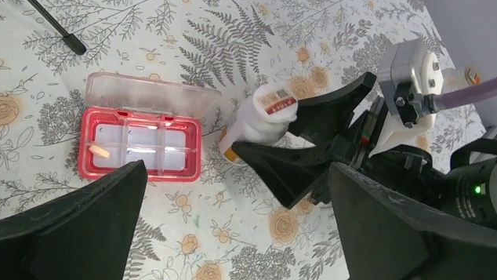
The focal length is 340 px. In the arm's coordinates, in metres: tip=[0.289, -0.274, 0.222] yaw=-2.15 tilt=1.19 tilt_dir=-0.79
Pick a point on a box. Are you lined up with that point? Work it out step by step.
Box: at (140, 123)
Where the gripper would land, going straight down: (139, 195)
Gap right in the image ≈ -0.006 m
Gap up in the image ≈ 0.070 m
Image right, in the arm's axes = (cos(yaw), sin(yaw)) = (cos(-2.15), sin(-2.15)) = (-0.547, -0.837)
Image up, in the arm's axes = (-sin(yaw), cos(yaw)) = (0.837, -0.547)
Move = gap right × image right + gap up × image up = -0.006 × (-0.547, -0.837) + 0.070 × (0.837, -0.547) = (0.062, -0.033) m
Target = tip + move = (0.289, -0.274) + (0.062, -0.033) = (0.351, -0.307) m
Length of the move = √(0.062² + (-0.033)²) = 0.070 m
Lined up (within 0.02 m)? 0.070 ≥ 0.02, so no
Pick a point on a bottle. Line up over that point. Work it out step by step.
Bottle: at (259, 123)
Where the gripper would land, going straight down: (139, 195)
Gap right in the image ≈ 0.076 m
Gap up in the image ≈ 0.058 m
Image right, in the arm's axes = (cos(yaw), sin(yaw)) = (cos(-2.15), sin(-2.15)) = (-0.547, -0.837)
Image up, in the arm's axes = (-sin(yaw), cos(yaw)) = (0.837, -0.547)
Move = gap right × image right + gap up × image up = 0.076 × (-0.547, -0.837) + 0.058 × (0.837, -0.547) = (0.007, -0.095) m
Target = tip + move = (0.289, -0.274) + (0.007, -0.095) = (0.296, -0.369) m
Length of the move = √(0.007² + (-0.095)²) = 0.095 m
Lined up already (within 0.02 m)? 0.095 ≥ 0.02, so no
